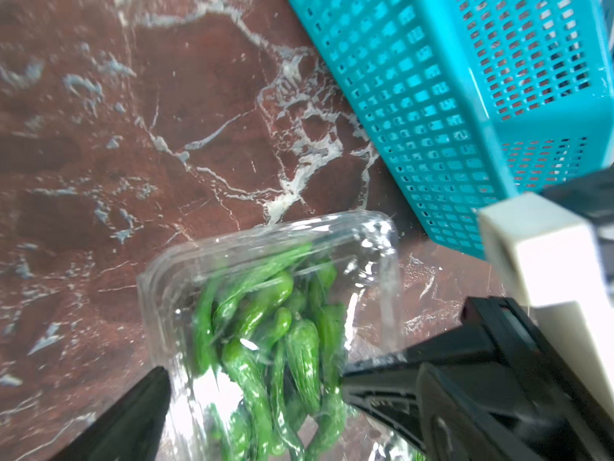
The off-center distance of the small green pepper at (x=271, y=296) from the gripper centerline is 1.3 centimeters left.
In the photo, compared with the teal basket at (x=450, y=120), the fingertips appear lower.
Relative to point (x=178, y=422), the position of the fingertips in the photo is higher.
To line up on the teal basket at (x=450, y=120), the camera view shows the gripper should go up.
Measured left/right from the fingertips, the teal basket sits 10.1 centimeters right.
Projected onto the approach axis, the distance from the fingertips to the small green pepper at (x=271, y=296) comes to 6.3 centimeters.
